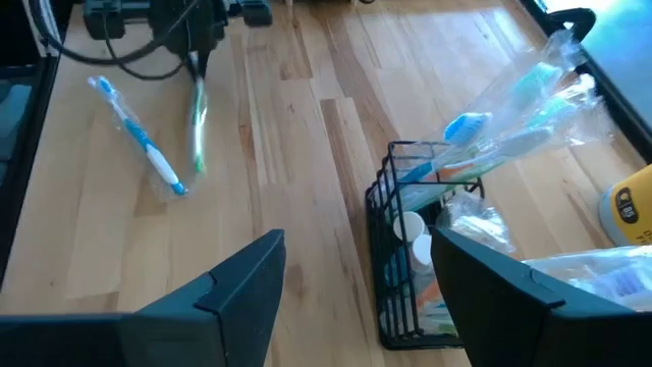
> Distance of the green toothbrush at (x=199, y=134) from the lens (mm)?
~376 mm
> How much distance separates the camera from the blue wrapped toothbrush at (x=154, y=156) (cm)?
~34.7 cm
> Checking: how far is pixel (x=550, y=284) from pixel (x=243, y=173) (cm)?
~32.5 cm
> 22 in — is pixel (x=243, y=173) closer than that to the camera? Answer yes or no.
yes
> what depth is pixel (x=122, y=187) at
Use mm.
~335 mm
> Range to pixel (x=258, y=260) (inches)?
~3.1 in
